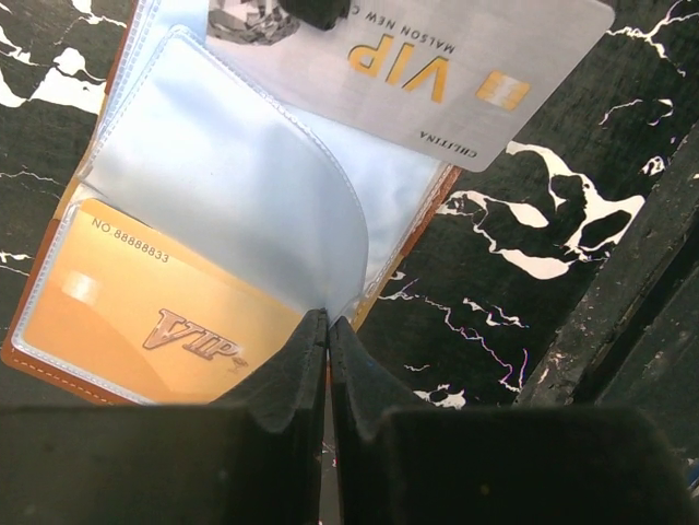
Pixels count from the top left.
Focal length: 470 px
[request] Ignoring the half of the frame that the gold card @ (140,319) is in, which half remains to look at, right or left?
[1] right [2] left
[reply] [1]
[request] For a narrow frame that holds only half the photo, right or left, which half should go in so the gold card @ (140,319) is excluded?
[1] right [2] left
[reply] [1]
